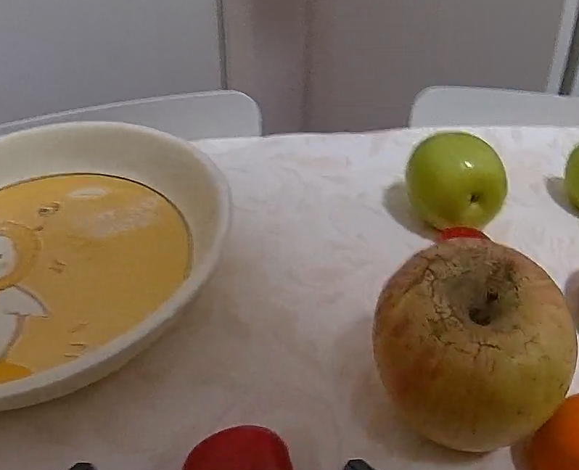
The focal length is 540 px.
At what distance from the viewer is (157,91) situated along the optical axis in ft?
3.886

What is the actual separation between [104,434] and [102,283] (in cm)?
7.6

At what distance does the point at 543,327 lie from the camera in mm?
156

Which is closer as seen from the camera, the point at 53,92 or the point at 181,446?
the point at 181,446

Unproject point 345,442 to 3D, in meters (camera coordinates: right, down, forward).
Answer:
(0.021, 0.073, 0.183)

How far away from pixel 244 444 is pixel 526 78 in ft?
1.564

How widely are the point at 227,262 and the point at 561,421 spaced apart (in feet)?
0.533

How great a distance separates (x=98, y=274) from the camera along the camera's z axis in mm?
235

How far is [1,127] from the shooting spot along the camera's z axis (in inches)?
11.49

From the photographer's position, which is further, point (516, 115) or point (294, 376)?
point (516, 115)

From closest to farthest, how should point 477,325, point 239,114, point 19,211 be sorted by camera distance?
point 477,325, point 19,211, point 239,114

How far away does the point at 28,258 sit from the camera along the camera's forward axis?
242mm

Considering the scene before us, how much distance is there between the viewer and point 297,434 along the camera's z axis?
18.4 centimetres

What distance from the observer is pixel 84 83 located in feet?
3.683

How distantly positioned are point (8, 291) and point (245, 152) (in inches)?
6.52

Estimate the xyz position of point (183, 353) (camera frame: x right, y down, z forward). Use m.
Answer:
(-0.042, 0.047, 0.209)

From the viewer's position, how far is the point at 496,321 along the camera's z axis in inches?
6.21

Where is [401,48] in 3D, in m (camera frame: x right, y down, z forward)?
(0.166, -0.277, 0.750)

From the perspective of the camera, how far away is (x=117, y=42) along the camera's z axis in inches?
42.74

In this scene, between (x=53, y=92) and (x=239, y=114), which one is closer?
(x=239, y=114)

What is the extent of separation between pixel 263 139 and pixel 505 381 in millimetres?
234

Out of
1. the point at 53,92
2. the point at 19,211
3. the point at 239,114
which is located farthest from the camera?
the point at 53,92

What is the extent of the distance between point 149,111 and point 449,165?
174 millimetres
